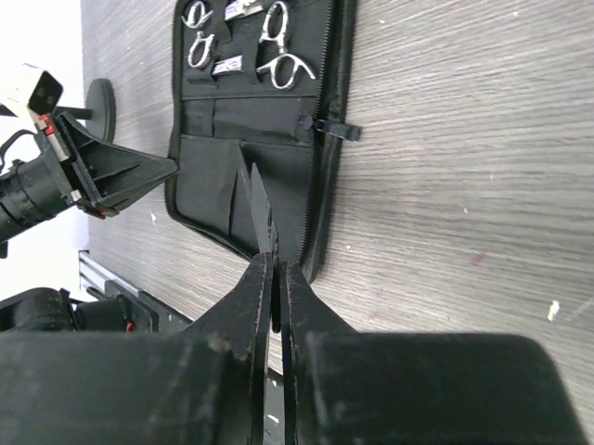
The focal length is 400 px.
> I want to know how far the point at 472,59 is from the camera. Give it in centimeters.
17.8 centimeters
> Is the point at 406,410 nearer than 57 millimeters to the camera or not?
yes
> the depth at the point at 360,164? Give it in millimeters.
230 millimeters
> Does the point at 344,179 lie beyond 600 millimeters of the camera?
no
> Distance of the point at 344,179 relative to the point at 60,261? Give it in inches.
28.7 inches
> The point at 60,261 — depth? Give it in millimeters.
770 millimeters
